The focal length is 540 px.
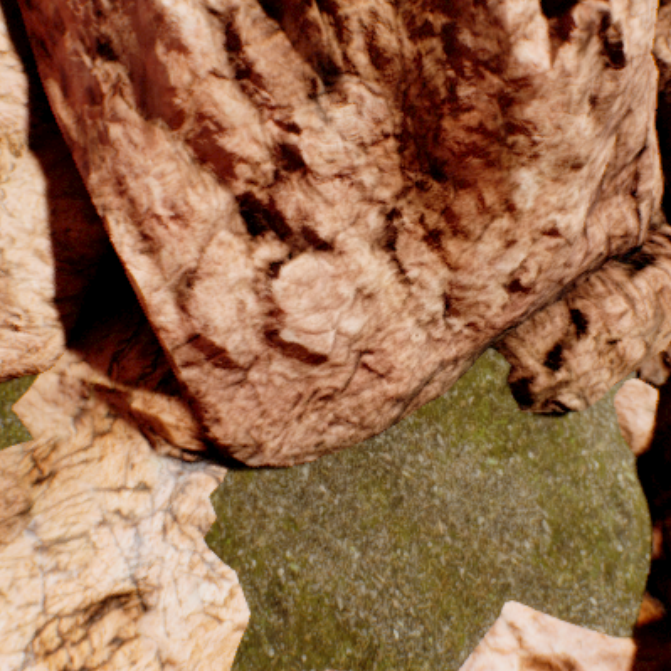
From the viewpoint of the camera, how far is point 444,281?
5.38 metres

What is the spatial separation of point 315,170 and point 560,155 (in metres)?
2.18

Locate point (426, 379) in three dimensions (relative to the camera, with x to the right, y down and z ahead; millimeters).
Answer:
(1071, 482, 6104)

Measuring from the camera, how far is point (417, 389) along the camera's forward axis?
617cm

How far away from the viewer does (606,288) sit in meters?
6.21

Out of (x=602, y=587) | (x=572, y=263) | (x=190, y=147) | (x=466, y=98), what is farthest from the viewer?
(x=602, y=587)

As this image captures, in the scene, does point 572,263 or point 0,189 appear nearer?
point 572,263

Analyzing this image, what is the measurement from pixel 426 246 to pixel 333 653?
480 cm

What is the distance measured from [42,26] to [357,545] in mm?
6571

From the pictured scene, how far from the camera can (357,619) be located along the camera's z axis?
21.2 ft

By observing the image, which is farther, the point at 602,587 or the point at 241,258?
the point at 602,587

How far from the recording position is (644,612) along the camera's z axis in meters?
6.19

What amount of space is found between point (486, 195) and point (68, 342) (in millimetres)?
5288

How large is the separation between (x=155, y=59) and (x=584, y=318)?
5.29 m

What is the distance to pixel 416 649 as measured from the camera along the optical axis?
635 centimetres

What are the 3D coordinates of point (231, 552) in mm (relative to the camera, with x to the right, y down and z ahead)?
(-1178, 2552, 6801)

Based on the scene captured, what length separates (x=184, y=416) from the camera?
6.34 m

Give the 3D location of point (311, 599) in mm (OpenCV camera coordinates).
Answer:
(-218, 3055, 6579)

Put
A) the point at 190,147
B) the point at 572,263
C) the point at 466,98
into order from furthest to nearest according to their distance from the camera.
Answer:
the point at 572,263
the point at 190,147
the point at 466,98

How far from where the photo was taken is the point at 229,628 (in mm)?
6640

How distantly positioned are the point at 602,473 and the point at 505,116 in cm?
458

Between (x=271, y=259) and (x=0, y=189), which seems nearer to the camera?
(x=271, y=259)

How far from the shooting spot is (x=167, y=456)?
6.67m
